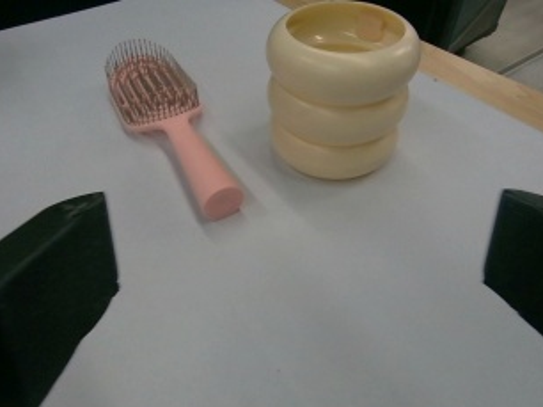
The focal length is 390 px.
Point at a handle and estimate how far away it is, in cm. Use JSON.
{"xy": [217, 191], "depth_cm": 25.1}
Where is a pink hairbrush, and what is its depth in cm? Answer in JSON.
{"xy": [151, 87], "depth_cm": 35.2}
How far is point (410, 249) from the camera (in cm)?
25.5
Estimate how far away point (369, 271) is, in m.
0.244
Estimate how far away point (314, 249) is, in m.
0.256
